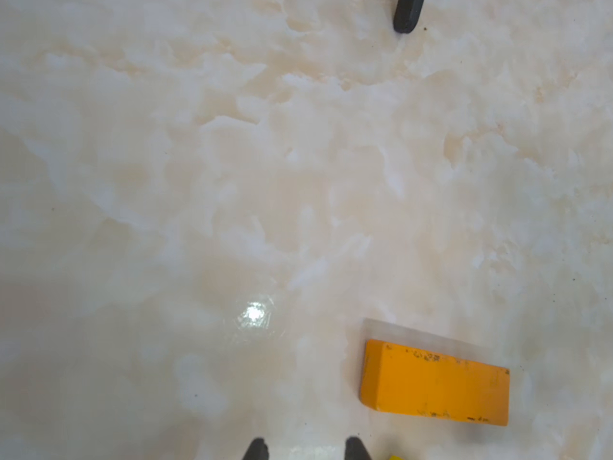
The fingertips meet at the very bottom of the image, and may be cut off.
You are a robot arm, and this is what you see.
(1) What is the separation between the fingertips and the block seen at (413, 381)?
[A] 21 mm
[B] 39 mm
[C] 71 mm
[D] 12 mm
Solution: [C] 71 mm
